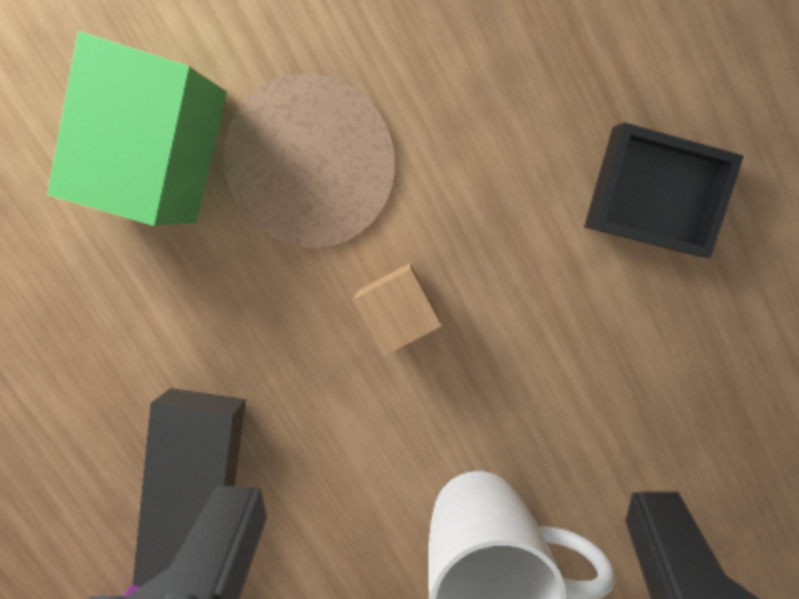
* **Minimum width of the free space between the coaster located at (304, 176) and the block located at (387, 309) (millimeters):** 32 mm
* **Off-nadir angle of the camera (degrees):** 9 degrees
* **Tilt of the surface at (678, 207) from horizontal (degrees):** 0 degrees
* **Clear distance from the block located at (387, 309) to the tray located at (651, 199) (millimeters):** 111 mm
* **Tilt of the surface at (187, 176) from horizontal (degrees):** 90 degrees
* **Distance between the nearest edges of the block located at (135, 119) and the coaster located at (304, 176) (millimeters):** 7 mm
